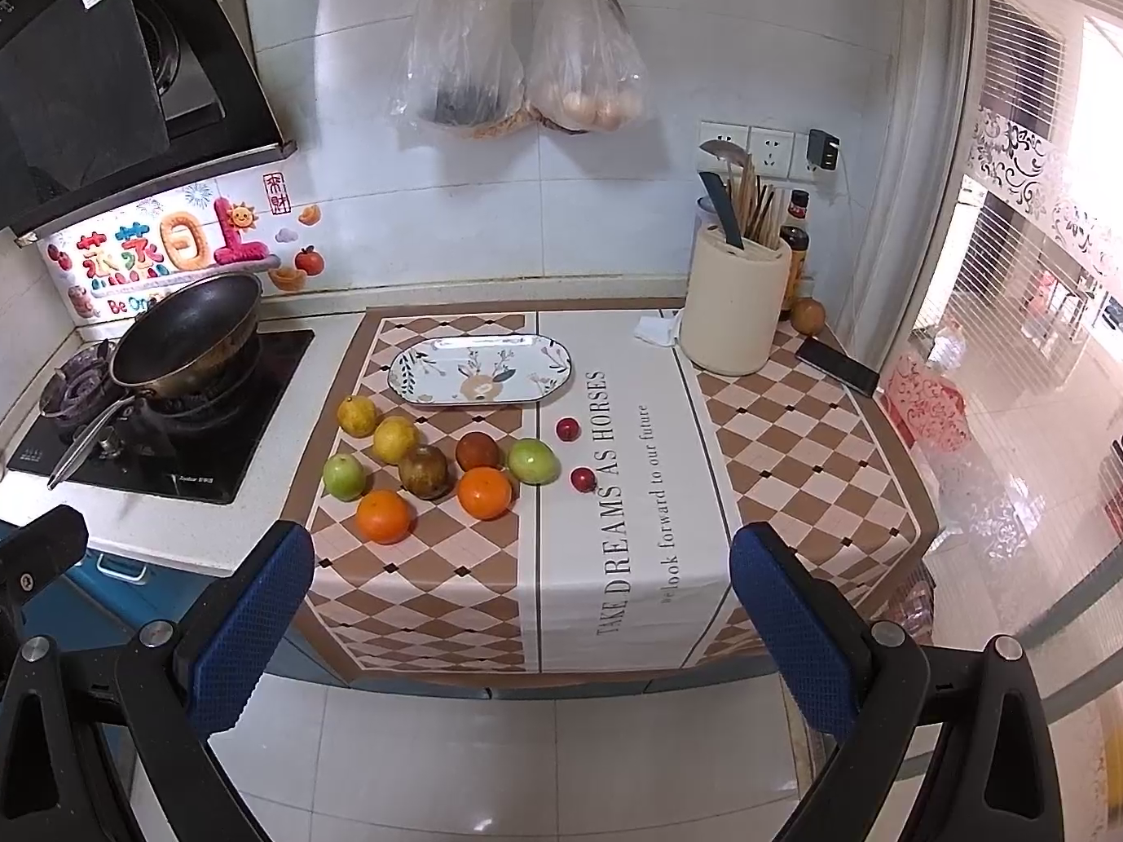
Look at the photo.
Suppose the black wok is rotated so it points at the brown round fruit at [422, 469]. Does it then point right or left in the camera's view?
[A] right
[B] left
A
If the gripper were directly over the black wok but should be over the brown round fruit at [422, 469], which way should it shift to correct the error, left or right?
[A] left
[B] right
B
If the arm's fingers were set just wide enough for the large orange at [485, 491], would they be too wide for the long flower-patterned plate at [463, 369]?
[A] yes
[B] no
B
